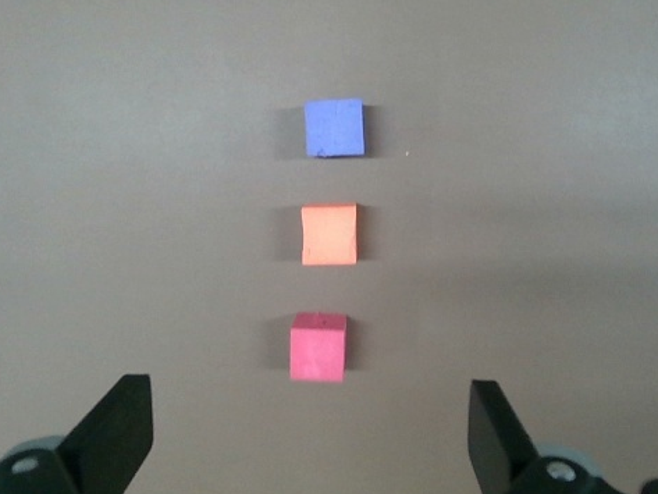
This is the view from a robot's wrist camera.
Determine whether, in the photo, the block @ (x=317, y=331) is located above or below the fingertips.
above
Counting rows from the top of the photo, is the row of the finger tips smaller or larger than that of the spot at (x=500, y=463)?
smaller
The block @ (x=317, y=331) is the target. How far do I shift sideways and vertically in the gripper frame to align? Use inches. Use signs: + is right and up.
(-1, -5)
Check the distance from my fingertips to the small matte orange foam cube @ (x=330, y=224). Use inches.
17
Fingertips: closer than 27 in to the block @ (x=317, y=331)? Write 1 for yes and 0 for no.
1
